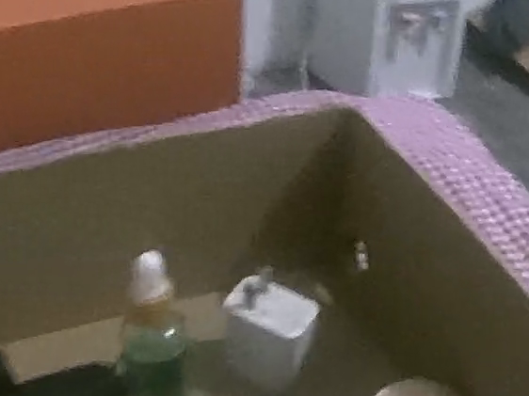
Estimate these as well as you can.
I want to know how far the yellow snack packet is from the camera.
Yellow snack packet not visible.

Point to an open cardboard box, then give the depth in inches.
(24, 280), 15 in

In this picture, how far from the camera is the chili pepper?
Can't see any chili pepper.

Could you tell me the width of the white charger?
Around 2 in.

